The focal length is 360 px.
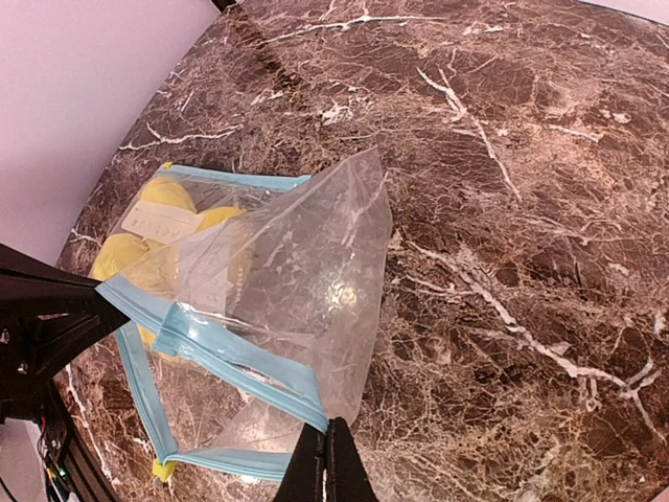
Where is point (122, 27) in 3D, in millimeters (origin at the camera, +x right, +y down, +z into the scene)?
(-359, -398, 480)

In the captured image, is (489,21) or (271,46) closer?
(489,21)

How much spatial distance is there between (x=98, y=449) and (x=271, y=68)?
0.502 m

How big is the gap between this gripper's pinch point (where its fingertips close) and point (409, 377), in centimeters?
13.9

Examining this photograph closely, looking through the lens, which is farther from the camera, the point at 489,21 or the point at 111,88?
the point at 111,88

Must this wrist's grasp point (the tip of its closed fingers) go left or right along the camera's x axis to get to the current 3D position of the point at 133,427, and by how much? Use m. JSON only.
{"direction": "left", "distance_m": 0.195}

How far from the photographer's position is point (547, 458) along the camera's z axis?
16.2 cm

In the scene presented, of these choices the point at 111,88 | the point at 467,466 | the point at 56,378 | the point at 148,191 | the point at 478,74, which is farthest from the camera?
the point at 111,88

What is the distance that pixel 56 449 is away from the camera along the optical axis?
32.8cm

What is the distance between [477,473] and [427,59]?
351mm

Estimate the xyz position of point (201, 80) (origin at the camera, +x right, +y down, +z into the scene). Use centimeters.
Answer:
(-18.7, -25.9, 47.7)

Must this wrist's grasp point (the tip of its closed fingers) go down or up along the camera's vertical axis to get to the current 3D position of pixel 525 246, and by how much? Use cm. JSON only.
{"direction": "up", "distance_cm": 5.6}

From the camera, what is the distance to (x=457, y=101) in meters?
0.277

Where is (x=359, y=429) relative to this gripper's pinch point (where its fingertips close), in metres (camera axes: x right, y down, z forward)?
(0.022, 0.066, 0.125)

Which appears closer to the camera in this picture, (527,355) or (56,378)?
(527,355)

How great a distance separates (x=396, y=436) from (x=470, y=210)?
162 millimetres

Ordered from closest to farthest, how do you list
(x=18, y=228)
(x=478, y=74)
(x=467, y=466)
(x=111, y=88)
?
(x=467, y=466) < (x=478, y=74) < (x=18, y=228) < (x=111, y=88)

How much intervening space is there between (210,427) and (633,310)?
1.067ft

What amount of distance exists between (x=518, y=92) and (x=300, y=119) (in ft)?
0.692

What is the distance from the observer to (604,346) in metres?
0.170

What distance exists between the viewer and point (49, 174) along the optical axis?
46.5 centimetres

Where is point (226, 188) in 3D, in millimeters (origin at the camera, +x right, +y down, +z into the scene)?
(-95, -60, 332)

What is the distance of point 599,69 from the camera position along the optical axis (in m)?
0.227

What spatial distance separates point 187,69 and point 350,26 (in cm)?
29.8

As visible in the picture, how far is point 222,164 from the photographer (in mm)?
371

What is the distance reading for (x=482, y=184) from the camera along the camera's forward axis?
0.243m

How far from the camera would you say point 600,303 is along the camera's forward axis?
0.180 metres
